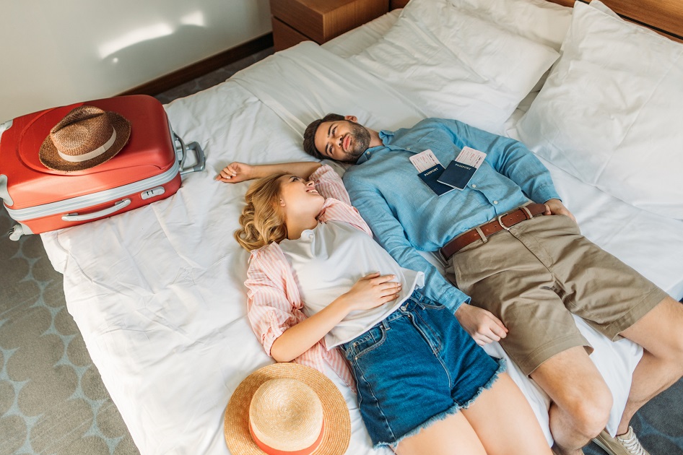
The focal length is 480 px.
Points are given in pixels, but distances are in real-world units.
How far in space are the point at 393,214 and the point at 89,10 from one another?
90.3 inches

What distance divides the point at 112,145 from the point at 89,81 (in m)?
1.62

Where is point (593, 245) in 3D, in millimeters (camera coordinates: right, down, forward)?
(804, 59, 1550)

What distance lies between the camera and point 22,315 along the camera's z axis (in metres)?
2.14

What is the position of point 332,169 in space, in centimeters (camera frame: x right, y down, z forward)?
(-3, -22, 182)

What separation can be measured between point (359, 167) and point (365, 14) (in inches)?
57.6

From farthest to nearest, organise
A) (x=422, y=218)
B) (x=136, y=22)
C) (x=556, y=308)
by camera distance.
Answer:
1. (x=136, y=22)
2. (x=422, y=218)
3. (x=556, y=308)

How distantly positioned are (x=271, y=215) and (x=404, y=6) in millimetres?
1714

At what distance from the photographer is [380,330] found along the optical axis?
1355mm

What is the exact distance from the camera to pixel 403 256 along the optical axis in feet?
5.13

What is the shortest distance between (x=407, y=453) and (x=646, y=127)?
4.49 ft

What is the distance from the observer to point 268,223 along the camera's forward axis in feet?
5.13

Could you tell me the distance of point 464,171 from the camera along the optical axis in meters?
1.72

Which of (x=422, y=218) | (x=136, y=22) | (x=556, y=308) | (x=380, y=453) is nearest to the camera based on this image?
(x=380, y=453)

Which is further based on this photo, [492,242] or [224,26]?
[224,26]

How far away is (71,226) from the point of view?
1749mm

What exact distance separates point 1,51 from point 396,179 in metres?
2.36

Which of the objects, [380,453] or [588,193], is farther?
[588,193]

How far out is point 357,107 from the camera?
84.8 inches

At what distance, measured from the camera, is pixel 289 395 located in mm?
1175

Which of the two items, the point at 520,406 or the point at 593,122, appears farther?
the point at 593,122

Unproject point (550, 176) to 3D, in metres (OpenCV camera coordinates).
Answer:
(0.78, -0.19, 1.82)

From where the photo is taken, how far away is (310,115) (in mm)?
2143
